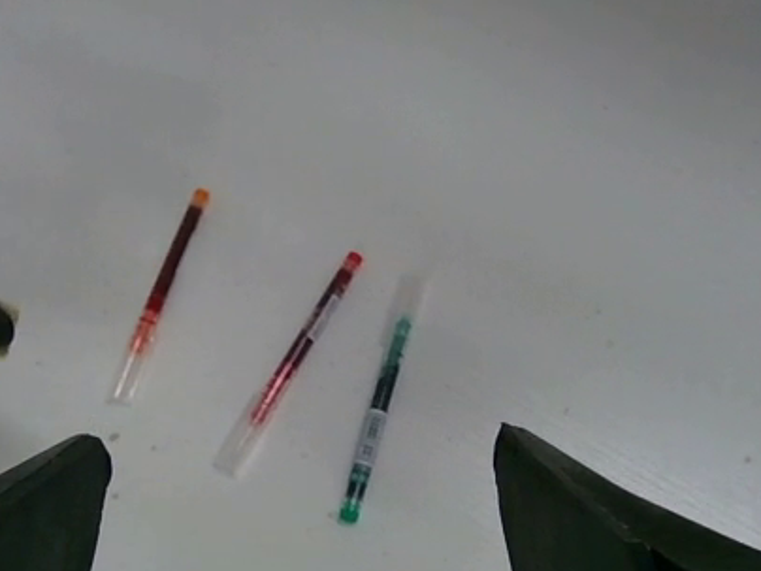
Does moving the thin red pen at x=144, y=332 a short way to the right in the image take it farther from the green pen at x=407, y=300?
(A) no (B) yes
(A) no
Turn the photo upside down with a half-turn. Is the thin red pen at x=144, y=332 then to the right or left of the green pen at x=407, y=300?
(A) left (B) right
(B) right
